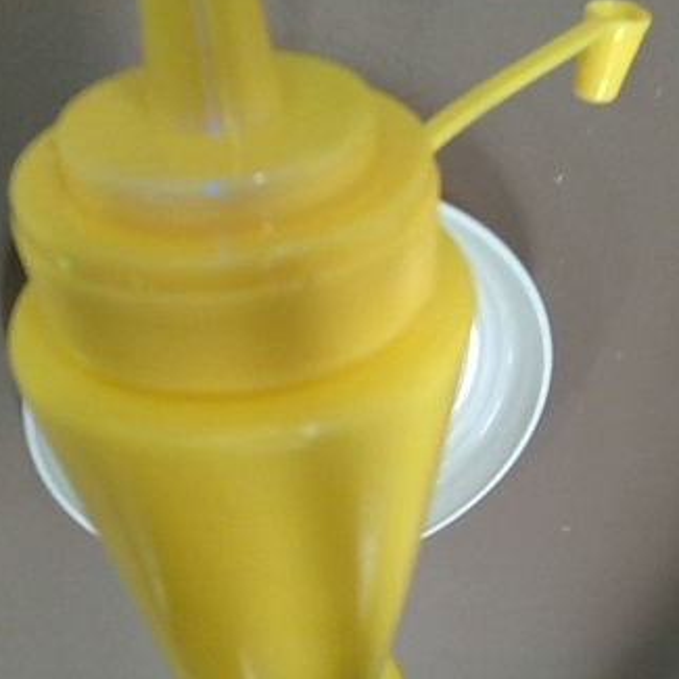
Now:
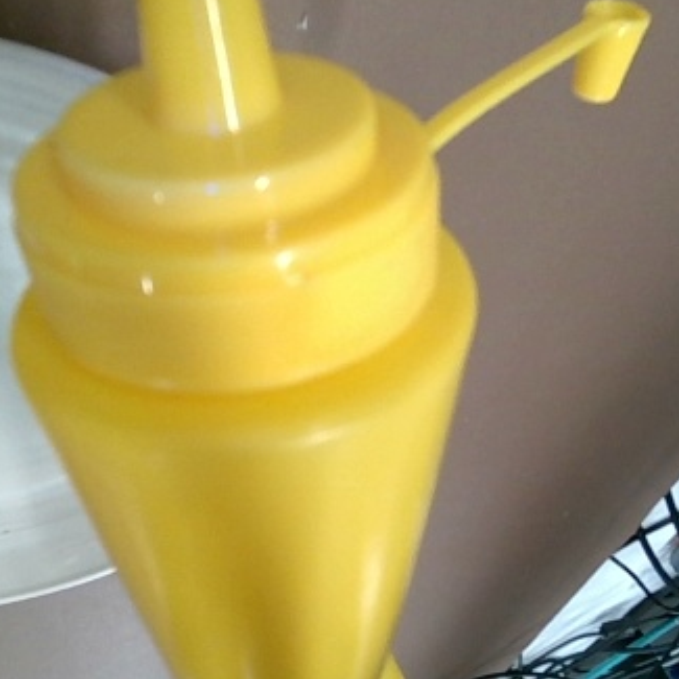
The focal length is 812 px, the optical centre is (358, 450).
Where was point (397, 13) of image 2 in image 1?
[614, 172]
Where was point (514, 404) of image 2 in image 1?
[672, 475]
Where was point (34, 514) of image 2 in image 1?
hidden
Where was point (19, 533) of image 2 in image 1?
hidden
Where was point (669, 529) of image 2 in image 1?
out of view
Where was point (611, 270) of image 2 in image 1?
out of view
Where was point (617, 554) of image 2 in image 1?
out of view
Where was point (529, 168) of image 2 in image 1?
out of view
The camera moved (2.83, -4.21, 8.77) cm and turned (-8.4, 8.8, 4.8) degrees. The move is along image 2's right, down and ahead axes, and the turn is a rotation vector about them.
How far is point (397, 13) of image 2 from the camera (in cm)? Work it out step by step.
Same point in image 1: (614, 172)
Lens distortion: small
With the camera's turn undone = (614, 172) rotated by (8.4, -8.8, -4.8) degrees = (465, 27)
Disparity in x = 465 - 397 = 68 px
Pixels from centre = 465 - 358 = 107 px
Depth = (focal length · move right - pixels from centre · move ahead) / disparity = (812 · 2.83 - 107 · 8.77) / 68 = (2297.96 - 938.39) / 68 = 1359.57 / 68 = 20.0 cm
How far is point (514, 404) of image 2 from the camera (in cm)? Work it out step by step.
Same point in image 1: (672, 475)
Lens distortion: small
With the camera's turn undone = (672, 475) rotated by (8.4, -8.8, -4.8) degrees = (534, 337)
Disparity in y = 337 - 404 = -67 px
Pixels from centre = 337 - 450 = -113 px
Depth = (focal length · move down - pixels from centre · move ahead) / disparity = (812 · (-4.21) - (-113) · 8.77) / (-67) = (-3418.52 - (-991.01)) / (-67) = -2427.51 / (-67) = 36.2 cm
